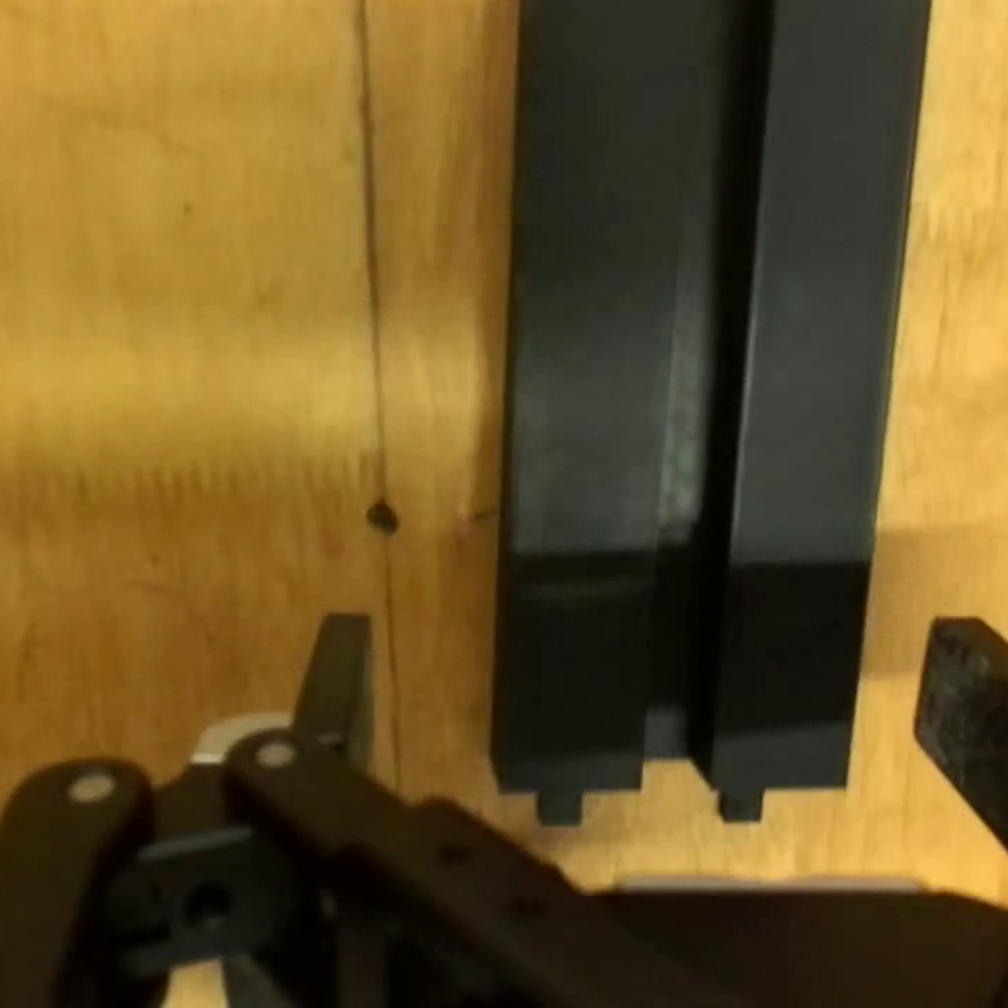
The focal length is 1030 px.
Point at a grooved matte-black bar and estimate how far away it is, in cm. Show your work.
Location: (847, 44)
Edges: (744, 390), (886, 403)
Span in the image = sqrt((886 - 744)^2 + (403 - 390)^2) = 143 px
True span ≈ 2.4 cm
Distance = focal length * true span / span in the image = 1030 * 2.4 / 143 = 17.3 cm
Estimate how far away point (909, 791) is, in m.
0.203
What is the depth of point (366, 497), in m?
0.181
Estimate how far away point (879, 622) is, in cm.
19.6
